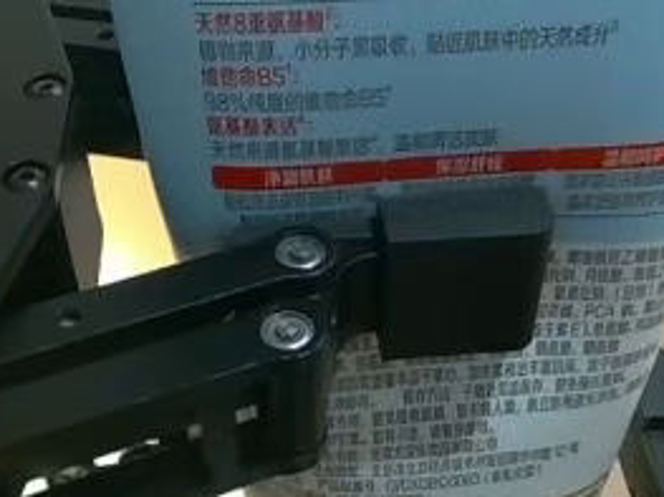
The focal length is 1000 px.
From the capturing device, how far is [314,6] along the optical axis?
0.09 metres

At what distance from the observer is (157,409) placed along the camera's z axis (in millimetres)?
89

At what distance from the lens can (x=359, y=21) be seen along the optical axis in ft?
0.28

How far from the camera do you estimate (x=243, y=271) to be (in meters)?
0.10

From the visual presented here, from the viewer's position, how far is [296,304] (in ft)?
0.32

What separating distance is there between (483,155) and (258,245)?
0.94 inches

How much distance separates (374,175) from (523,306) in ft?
0.07

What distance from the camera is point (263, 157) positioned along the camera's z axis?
0.317 ft

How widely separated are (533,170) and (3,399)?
0.05 m

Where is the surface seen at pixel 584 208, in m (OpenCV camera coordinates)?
(0.026, -0.004, 0.102)

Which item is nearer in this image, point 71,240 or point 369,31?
point 369,31

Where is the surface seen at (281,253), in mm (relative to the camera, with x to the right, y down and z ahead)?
(-5, 0, 98)

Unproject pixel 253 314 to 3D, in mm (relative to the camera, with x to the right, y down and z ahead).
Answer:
(-7, 6, 96)

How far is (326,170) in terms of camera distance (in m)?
0.10

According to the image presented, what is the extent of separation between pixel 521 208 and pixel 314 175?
21 millimetres

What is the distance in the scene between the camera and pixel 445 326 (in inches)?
4.16

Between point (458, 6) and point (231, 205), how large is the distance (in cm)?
3.1

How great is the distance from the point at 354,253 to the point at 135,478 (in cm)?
3.0

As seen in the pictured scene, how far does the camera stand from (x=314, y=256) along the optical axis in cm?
9.8
